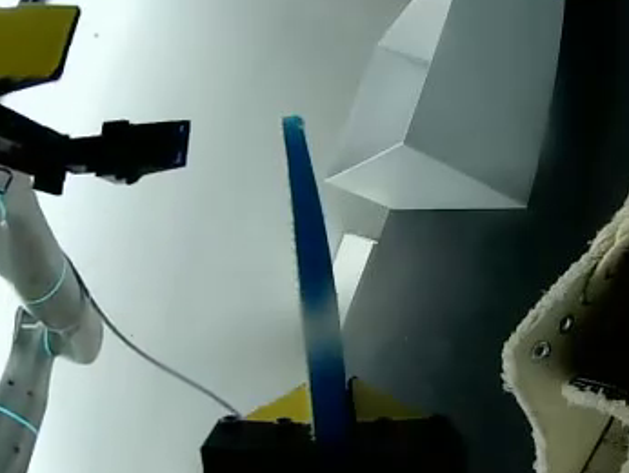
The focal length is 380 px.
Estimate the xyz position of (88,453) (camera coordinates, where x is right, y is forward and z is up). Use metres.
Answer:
(-1.141, 1.428, -1.056)

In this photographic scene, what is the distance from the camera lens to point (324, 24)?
1.467m

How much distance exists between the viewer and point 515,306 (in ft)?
0.970

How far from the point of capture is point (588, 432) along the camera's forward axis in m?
0.148

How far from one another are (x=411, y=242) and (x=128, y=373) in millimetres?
1440

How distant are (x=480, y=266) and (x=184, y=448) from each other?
1669 mm

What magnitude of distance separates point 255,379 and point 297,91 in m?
1.205

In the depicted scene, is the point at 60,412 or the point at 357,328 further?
the point at 60,412

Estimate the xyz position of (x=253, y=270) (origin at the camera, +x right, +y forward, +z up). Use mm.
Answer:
(-244, 1515, -133)

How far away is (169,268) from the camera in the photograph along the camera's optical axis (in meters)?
1.469

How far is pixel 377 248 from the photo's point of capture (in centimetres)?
70.3

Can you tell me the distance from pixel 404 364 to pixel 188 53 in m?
1.475

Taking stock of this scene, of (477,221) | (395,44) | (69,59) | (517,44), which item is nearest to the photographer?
(517,44)

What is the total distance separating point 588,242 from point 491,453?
0.183m

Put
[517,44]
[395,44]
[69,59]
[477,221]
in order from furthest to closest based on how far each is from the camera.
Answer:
[69,59]
[395,44]
[477,221]
[517,44]

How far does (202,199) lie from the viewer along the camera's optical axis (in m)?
1.468

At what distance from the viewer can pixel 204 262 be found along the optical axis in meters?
1.487

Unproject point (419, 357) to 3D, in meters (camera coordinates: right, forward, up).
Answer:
(0.121, 0.422, -0.142)

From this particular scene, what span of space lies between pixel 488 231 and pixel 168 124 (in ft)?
1.096

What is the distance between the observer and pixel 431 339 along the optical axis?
409 millimetres

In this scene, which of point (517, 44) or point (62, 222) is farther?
point (62, 222)

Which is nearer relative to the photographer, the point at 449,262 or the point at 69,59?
the point at 449,262

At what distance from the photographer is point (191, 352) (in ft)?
4.906
